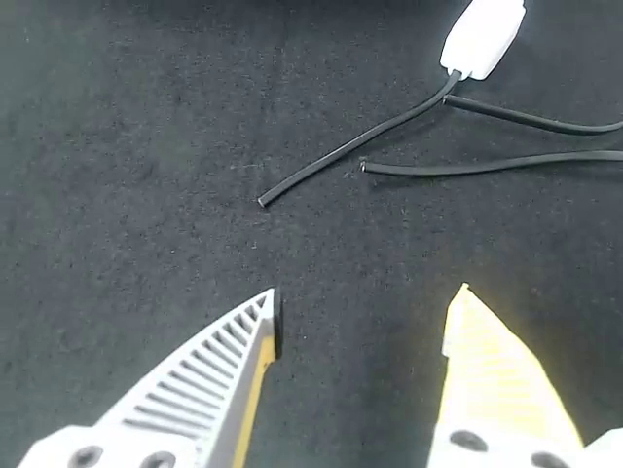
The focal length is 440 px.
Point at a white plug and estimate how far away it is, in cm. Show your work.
Pixel: (485, 29)
Edges: (458, 19), (506, 50)
Span in the image = sqrt((506 - 458)^2 + (50 - 19)^2) = 57 px
Actual span ≈ 3.1 cm
Depth = focal length * actual span / span in the image = 440 * 3.1 / 57 = 23.9 cm
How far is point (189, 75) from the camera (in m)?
0.258
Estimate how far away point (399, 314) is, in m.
0.187
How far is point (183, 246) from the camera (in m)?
0.207
